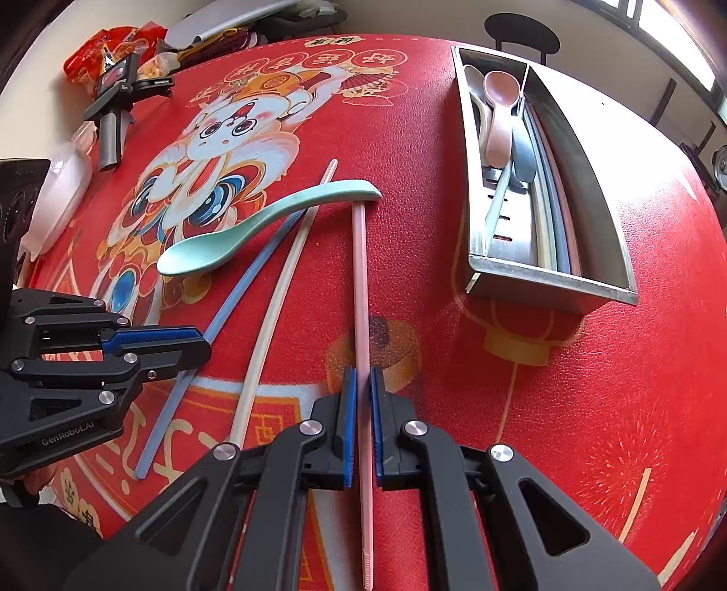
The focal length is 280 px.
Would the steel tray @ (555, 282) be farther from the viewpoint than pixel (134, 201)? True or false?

false

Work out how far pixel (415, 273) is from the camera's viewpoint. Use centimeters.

It's 14.8 centimeters away.

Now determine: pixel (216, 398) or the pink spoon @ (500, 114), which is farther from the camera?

I think the pink spoon @ (500, 114).

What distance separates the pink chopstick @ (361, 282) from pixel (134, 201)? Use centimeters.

I'd say 27.2 centimeters.

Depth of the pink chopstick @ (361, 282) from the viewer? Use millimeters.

That's 147 millimeters.

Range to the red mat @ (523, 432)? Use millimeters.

I'd say 112 millimeters.

